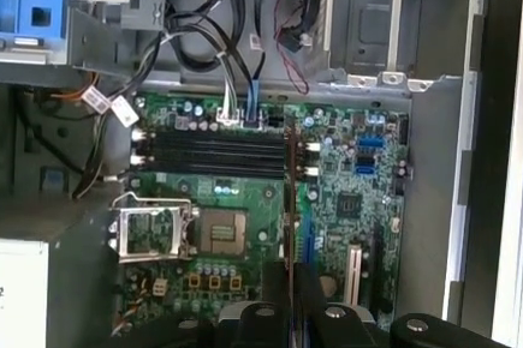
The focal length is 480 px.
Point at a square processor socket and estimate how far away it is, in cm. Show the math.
Position in the image: (224, 227)
Edge pixels: (223, 209), (223, 253)
Size in pixels = 253 − 209 = 44 px
Real size ≈ 4.0 cm
Distance from the camera = focal length × real size / size in pixels = 480 × 4.0 / 44 = 43.6 cm
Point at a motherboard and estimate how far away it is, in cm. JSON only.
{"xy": [202, 159], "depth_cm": 41.4}
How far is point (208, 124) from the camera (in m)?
0.41
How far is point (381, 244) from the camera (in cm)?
42.2
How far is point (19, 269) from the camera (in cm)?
28.1
